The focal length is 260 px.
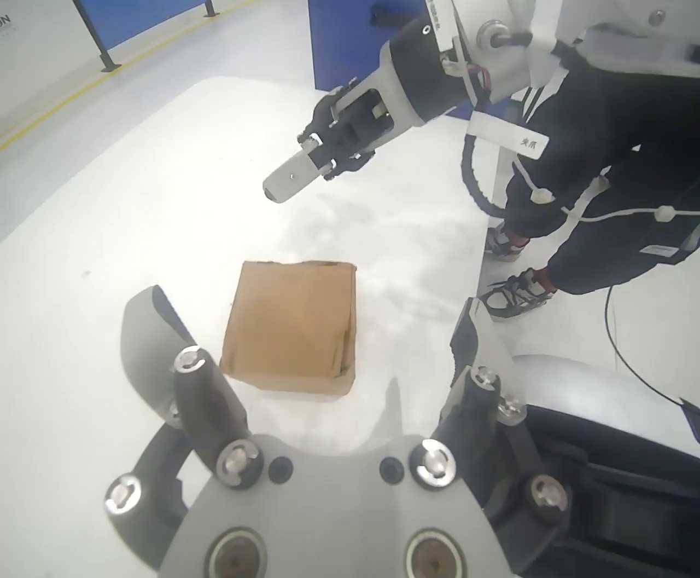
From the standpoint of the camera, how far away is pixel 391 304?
10.46 inches

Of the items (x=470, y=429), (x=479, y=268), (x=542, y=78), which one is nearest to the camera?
(x=470, y=429)

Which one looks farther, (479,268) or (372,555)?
(479,268)

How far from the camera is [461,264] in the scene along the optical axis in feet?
0.94

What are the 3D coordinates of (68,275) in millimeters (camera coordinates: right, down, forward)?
(-324, -16, 293)

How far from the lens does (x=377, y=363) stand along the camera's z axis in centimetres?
23.6

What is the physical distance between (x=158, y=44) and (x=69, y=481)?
12.374 ft

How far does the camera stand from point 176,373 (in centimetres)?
7.6

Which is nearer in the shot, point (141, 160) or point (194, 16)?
point (141, 160)

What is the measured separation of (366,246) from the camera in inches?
11.88

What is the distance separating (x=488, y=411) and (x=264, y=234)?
293 mm

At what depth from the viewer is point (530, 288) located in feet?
3.08

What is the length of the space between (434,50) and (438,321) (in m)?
0.21

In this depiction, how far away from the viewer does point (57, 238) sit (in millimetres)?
320

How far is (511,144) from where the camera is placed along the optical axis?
118 millimetres

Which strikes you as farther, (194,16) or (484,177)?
(194,16)

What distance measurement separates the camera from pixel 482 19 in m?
0.11

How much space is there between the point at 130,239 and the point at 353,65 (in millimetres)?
504

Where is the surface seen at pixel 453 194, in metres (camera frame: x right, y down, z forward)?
(0.150, -0.125, 0.343)

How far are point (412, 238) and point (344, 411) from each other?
201 mm

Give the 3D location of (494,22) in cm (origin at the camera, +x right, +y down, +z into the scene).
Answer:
(6.8, -11.8, 10.5)

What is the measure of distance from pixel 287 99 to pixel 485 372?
554 mm

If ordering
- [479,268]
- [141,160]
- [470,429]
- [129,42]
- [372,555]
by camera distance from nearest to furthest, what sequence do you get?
1. [372,555]
2. [470,429]
3. [479,268]
4. [141,160]
5. [129,42]
